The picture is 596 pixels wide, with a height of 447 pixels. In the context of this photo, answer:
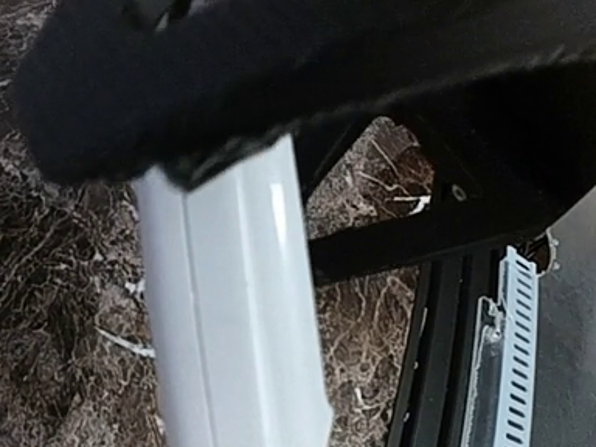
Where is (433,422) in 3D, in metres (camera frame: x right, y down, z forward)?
(0.090, 0.129, 0.323)

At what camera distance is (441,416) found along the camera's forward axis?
1.075ft

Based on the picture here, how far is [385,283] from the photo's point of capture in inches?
14.34

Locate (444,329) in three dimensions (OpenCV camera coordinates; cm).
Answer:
(10.6, 7.5, 36.7)

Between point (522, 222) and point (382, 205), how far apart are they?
285mm

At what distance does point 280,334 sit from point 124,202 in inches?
10.48

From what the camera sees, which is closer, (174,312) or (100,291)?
(174,312)

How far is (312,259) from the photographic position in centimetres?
11.9

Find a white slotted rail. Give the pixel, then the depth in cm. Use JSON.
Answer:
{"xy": [498, 413], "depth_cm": 34.9}

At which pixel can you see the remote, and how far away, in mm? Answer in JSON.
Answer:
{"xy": [236, 398], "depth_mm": 55}

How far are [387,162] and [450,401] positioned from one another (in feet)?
0.644

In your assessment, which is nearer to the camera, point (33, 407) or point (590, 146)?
point (590, 146)

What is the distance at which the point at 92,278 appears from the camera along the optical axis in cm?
27.1

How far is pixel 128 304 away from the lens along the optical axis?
273 mm

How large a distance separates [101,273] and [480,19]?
27.1cm

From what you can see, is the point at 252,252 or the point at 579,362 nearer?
the point at 252,252

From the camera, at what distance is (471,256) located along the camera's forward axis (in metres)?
0.420

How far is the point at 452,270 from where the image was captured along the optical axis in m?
0.400

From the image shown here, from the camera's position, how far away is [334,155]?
0.135m
